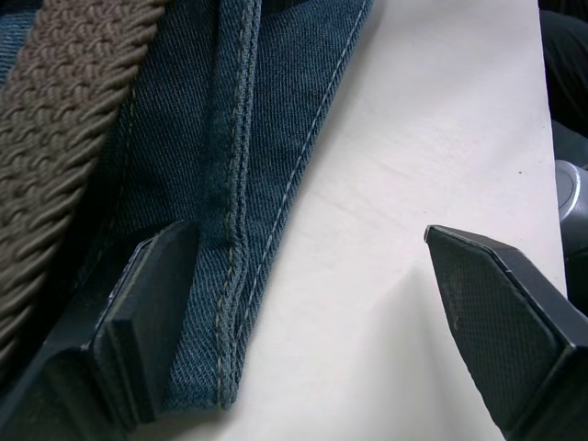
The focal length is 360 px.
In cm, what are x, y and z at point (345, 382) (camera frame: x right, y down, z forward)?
(1.4, 4.5, 9.9)

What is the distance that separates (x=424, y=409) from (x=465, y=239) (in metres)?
0.051

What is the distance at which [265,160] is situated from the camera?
0.107 meters

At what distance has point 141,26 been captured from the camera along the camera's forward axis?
0.243ft

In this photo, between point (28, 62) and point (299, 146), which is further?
point (299, 146)

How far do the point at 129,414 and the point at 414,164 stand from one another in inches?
4.77

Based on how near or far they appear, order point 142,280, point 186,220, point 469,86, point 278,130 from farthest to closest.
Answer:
point 469,86 → point 278,130 → point 186,220 → point 142,280

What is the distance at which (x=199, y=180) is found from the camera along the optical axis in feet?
0.322

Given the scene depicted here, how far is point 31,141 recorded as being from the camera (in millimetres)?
64

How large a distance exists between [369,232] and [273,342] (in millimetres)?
48

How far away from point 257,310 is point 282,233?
0.089ft

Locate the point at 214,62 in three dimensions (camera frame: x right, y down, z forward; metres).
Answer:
(-0.022, -0.044, 0.101)

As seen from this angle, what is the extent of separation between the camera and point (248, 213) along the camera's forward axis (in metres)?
0.103

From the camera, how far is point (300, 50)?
124mm

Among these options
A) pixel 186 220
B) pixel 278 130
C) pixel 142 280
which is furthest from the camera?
pixel 278 130

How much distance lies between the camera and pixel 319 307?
10.8 cm

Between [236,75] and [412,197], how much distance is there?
75 mm

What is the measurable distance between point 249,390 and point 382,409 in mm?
37

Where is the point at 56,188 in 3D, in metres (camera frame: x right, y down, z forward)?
(-0.041, -0.005, 0.063)

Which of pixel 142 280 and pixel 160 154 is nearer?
pixel 142 280

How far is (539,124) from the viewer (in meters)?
0.164

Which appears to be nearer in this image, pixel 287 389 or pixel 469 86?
pixel 287 389

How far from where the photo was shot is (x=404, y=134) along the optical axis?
14.5 cm
